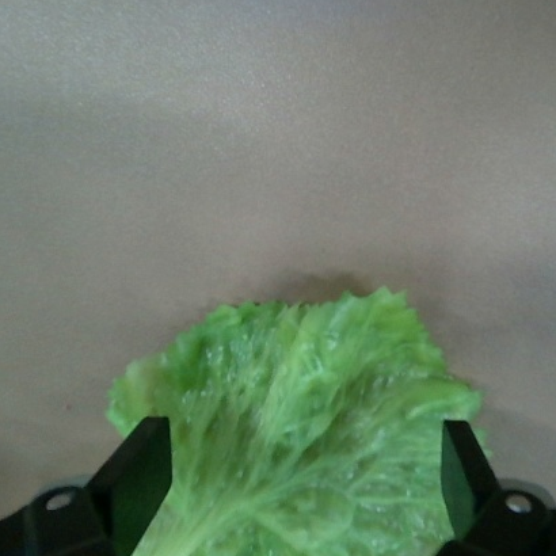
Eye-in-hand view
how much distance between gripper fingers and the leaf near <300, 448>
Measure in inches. roughly 0.2 in
